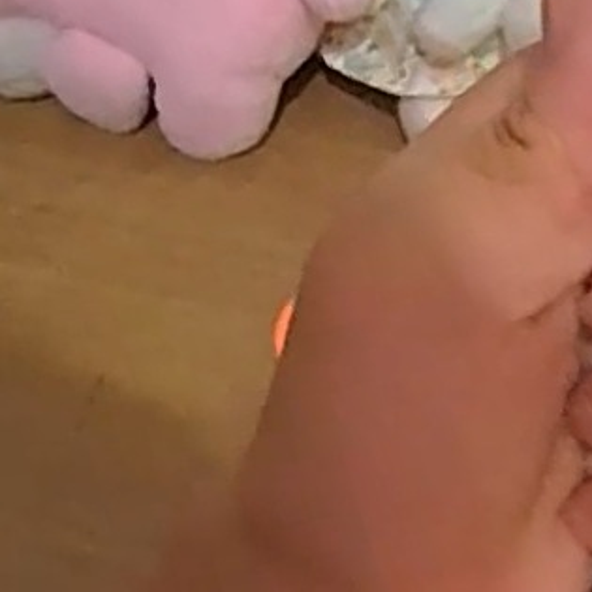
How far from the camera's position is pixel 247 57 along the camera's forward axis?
549 millimetres

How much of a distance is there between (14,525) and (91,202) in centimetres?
17.7

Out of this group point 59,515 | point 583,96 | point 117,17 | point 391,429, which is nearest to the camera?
point 583,96

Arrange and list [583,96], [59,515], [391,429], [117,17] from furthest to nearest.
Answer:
[117,17] → [59,515] → [391,429] → [583,96]

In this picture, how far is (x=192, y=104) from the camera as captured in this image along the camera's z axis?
561 millimetres

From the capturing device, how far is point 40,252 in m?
0.560

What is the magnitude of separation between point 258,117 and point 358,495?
0.418m

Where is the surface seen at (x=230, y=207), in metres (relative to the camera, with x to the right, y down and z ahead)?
(-0.031, -0.042, 0.565)

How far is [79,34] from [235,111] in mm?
83

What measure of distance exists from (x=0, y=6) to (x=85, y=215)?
0.106m

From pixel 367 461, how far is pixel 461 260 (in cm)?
3.2

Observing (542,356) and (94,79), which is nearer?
(542,356)

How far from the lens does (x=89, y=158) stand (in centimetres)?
59.7

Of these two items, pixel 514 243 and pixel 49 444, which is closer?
pixel 514 243

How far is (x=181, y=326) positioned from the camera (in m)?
0.524

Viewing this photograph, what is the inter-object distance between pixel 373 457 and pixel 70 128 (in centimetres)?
47.6

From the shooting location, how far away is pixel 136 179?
23.05 inches

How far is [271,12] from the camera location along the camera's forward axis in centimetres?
53.9

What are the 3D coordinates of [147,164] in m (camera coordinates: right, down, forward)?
(-0.074, -0.066, 0.590)

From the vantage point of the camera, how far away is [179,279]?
1.772 ft

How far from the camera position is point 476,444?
0.159m

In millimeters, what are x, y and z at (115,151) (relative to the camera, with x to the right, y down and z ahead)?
(-91, -74, 599)

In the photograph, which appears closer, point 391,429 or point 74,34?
point 391,429
